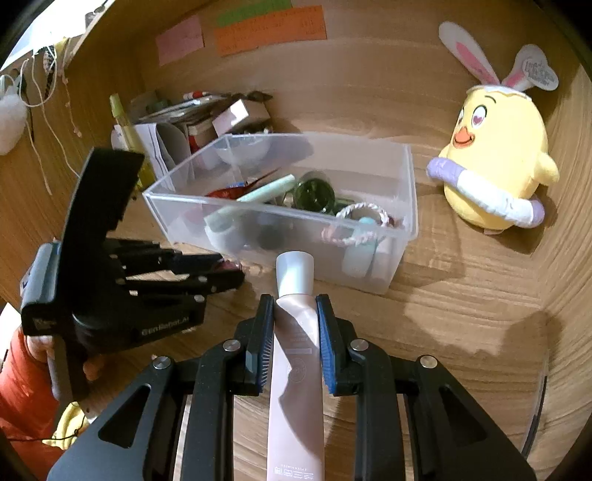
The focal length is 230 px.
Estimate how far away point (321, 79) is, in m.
0.292
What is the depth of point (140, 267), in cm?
16.5
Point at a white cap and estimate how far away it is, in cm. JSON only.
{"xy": [295, 266], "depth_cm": 12.4}
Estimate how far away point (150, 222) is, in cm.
31.1
